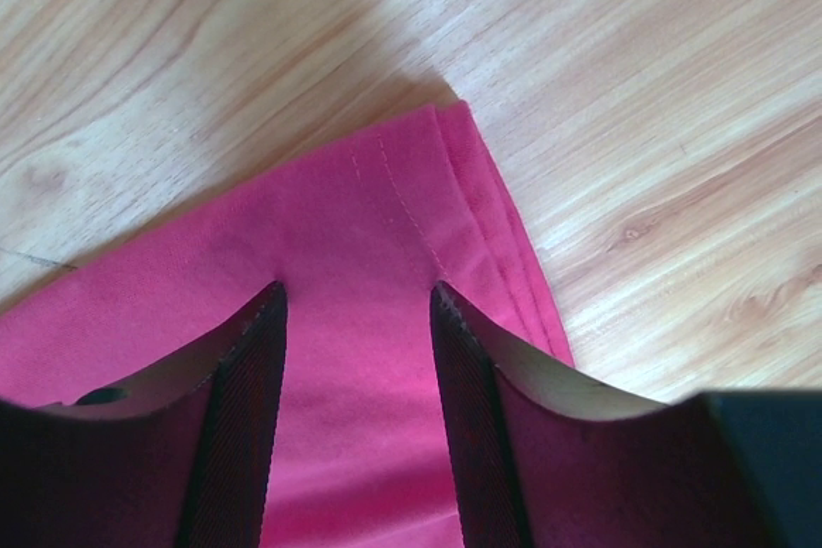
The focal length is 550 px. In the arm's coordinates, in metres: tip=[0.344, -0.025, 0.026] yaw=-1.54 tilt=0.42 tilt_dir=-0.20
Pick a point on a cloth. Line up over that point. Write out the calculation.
Cloth: at (403, 206)
Going straight down, the gripper lands at: (358, 294)
Gap right in the image ≈ 0.011 m
Gap up in the image ≈ 0.029 m
Image right, in the arm's axes = (cos(yaw), sin(yaw)) = (cos(-1.54), sin(-1.54)) = (0.031, -1.000)
Image up, in the arm's axes = (-sin(yaw), cos(yaw)) = (1.000, 0.031)
Move = gap right × image right + gap up × image up = 0.011 × (0.031, -1.000) + 0.029 × (1.000, 0.031) = (0.029, -0.010) m
Target = tip + move = (0.344, -0.025) + (0.029, -0.010) = (0.373, -0.035) m
Length of the move = √(0.029² + (-0.010)²) = 0.031 m
Lined up before the move (within 0.02 m)? 0.031 ≥ 0.02, so no
